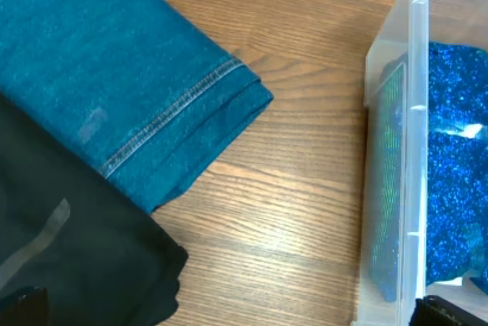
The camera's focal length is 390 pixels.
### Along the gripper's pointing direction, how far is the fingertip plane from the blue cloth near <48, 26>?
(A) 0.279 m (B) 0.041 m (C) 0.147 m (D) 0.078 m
A

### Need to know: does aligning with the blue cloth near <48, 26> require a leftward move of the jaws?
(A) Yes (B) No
A

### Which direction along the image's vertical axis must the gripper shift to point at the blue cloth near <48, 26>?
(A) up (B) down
A

